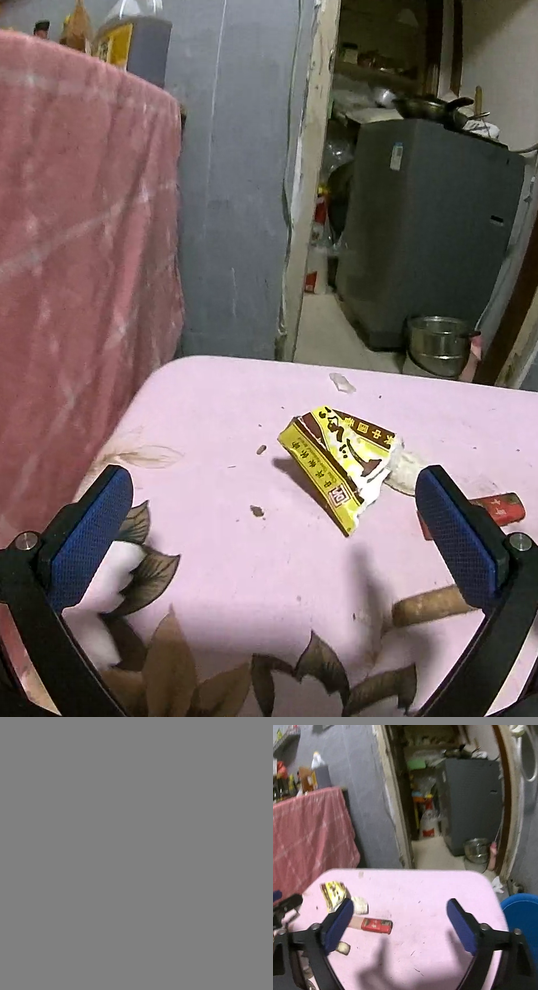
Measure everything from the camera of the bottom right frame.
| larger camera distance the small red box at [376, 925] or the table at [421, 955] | the small red box |
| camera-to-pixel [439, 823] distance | 61 inches |
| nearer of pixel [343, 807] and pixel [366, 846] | pixel [343, 807] |
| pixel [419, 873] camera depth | 11 inches |
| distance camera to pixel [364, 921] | 7 inches |
